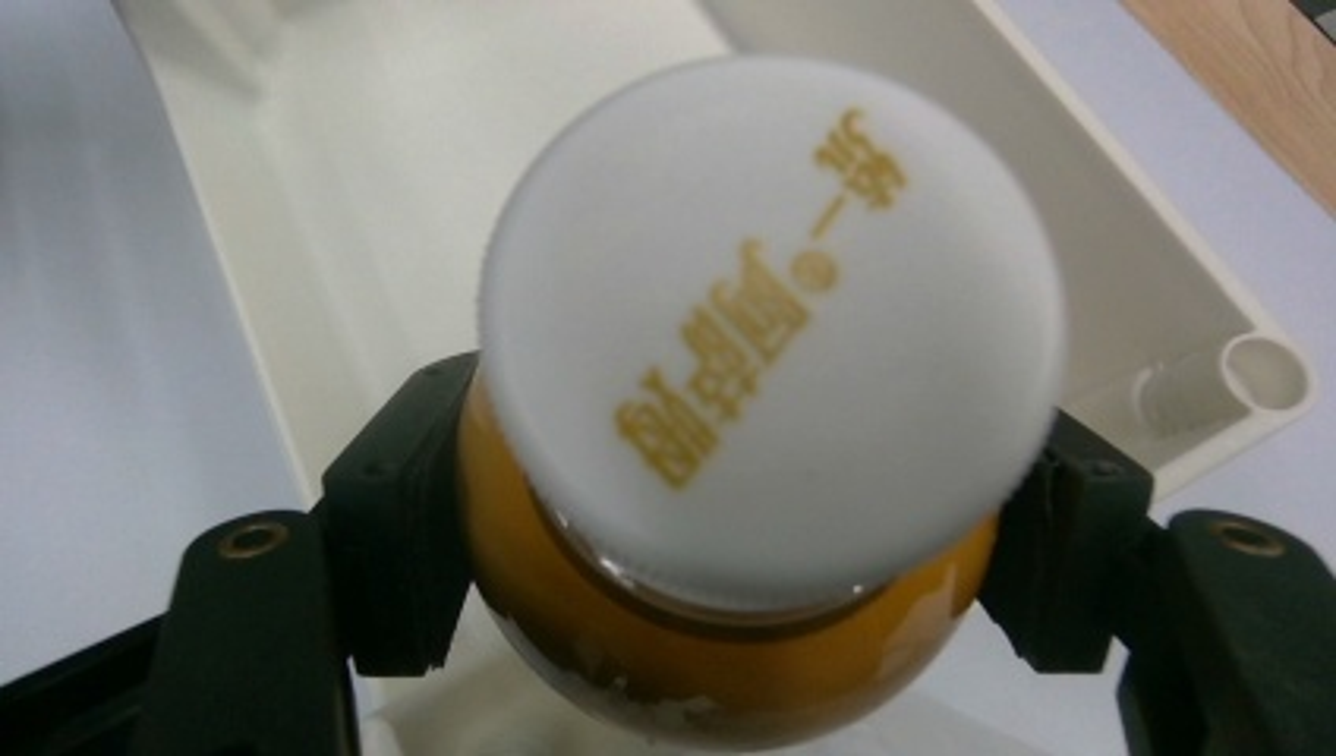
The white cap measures 39 millimetres across.
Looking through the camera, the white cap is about 46 millimetres away.
